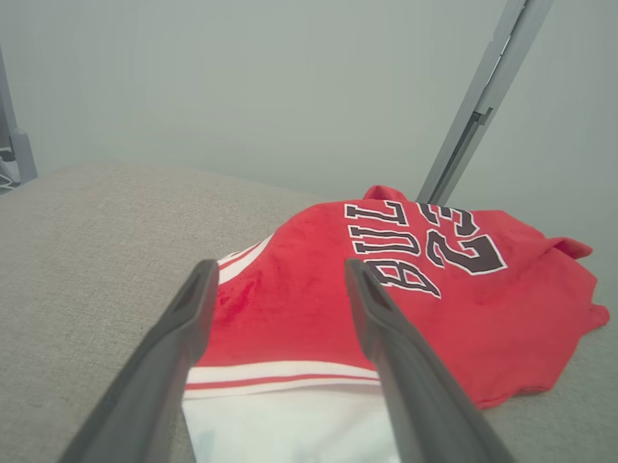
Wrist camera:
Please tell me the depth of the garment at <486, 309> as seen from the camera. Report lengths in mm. Around 259 mm.
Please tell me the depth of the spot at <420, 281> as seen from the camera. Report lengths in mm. Around 249 mm.
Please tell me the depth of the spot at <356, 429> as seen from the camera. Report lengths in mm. Around 170 mm.
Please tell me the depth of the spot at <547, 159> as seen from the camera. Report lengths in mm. Around 686 mm.
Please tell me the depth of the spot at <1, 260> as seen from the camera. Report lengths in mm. Around 217 mm.
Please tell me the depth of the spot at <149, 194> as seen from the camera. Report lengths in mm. Around 341 mm.
